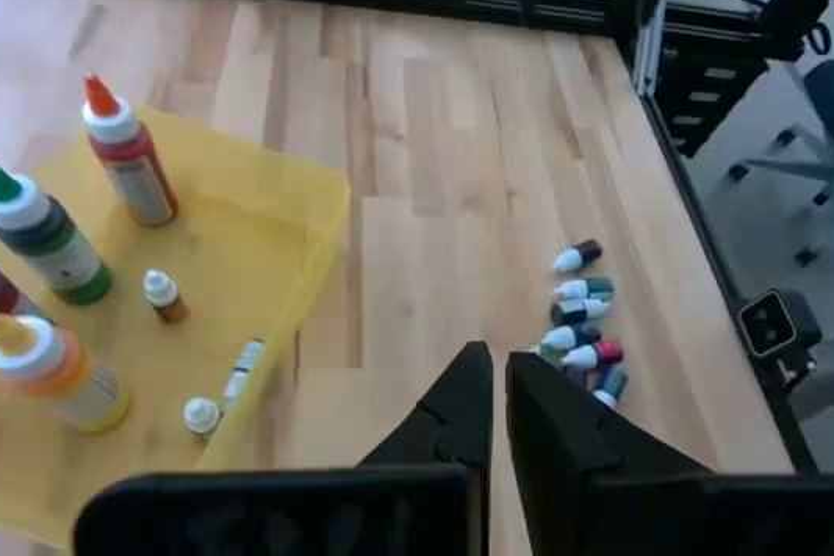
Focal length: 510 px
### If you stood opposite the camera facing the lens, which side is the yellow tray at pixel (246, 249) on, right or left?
Right.

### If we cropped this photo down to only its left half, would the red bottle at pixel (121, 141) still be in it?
Yes.

